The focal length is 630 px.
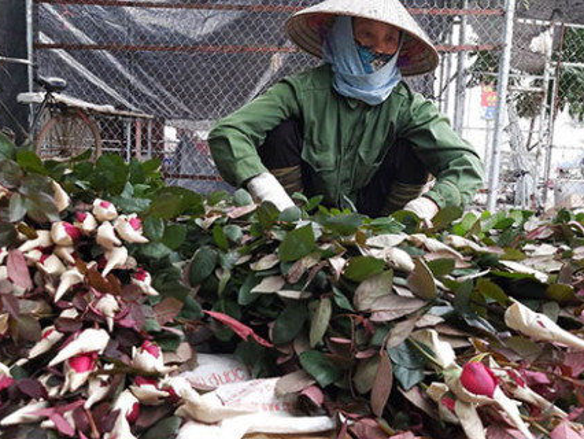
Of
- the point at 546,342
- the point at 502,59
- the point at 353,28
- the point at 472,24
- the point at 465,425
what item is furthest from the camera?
the point at 472,24

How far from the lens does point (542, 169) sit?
23.8ft

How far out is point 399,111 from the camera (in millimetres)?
2249

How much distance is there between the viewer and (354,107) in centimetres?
223

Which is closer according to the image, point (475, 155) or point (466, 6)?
point (475, 155)

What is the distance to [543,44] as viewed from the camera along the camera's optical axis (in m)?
6.65

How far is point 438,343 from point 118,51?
4321mm

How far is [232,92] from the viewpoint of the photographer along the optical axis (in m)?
4.96

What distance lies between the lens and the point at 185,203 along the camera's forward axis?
1241mm

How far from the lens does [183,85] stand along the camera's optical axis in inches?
197

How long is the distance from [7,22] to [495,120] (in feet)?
10.7

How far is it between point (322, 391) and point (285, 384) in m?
0.07

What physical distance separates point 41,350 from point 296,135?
150 centimetres

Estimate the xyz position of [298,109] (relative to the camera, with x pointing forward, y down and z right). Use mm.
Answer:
(2207, -382, 22)

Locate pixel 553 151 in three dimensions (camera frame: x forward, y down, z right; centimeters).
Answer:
(625, -67, 260)

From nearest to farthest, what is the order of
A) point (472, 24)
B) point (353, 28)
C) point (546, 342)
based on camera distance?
point (546, 342), point (353, 28), point (472, 24)

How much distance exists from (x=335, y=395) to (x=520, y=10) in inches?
262

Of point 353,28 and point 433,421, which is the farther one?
point 353,28

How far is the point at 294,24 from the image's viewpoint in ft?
7.62

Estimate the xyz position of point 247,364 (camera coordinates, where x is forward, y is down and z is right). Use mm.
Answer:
(1069, 248, -76)

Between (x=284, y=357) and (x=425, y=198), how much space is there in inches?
42.8

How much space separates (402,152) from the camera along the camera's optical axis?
2323 millimetres
